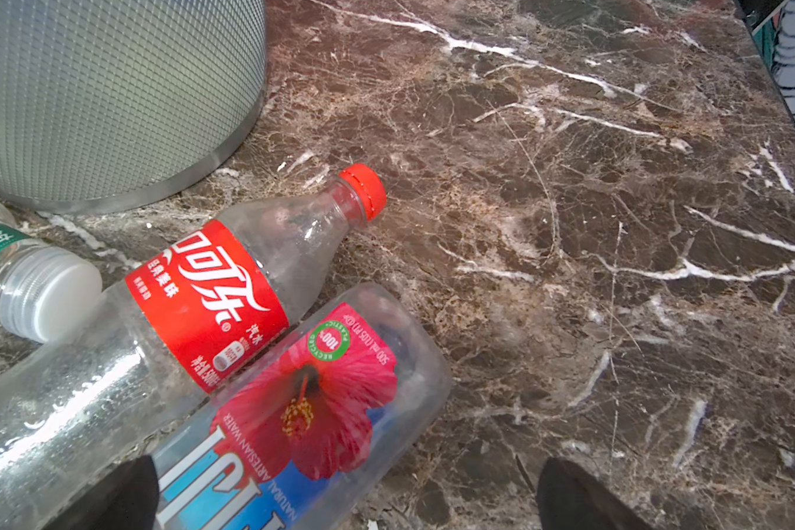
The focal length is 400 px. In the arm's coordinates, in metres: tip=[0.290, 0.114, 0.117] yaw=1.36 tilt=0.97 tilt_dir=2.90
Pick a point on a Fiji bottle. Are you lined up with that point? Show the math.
Fiji bottle: pixel (274, 472)
Spot straight below the gripper: (333, 485)
Gap right in the image ≈ -0.020 m
Gap up in the image ≈ 0.004 m
Image right, in the arm's axes = (cos(yaw), sin(yaw)) = (cos(1.36), sin(1.36)) = (0.209, 0.978)
Image up, in the arm's axes = (-sin(yaw), cos(yaw)) = (-0.978, 0.209)
Move = gap right × image right + gap up × image up = -0.020 × (0.209, 0.978) + 0.004 × (-0.978, 0.209) = (-0.008, -0.019) m
Goal = tip + move = (0.290, 0.114) + (-0.008, -0.019) = (0.282, 0.095) m
Distance to move = √((-0.008)² + (-0.019)²) = 0.021 m
Lined up (within 0.02 m)? 0.021 ≥ 0.02, so no
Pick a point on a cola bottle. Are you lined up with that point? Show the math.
Cola bottle: pixel (213, 301)
Spot straight below the gripper: (333, 485)
Gap right in the image ≈ -0.049 m
Gap up in the image ≈ 0.062 m
Image right, in the arm's axes = (cos(yaw), sin(yaw)) = (cos(1.36), sin(1.36)) = (0.209, 0.978)
Image up, in the arm's axes = (-sin(yaw), cos(yaw)) = (-0.978, 0.209)
Move = gap right × image right + gap up × image up = -0.049 × (0.209, 0.978) + 0.062 × (-0.978, 0.209) = (-0.071, -0.035) m
Goal = tip + move = (0.290, 0.114) + (-0.071, -0.035) = (0.219, 0.079) m
Distance to move = √((-0.071)² + (-0.035)²) = 0.079 m
Lined up (within 0.02 m)? 0.079 ≥ 0.02, so no
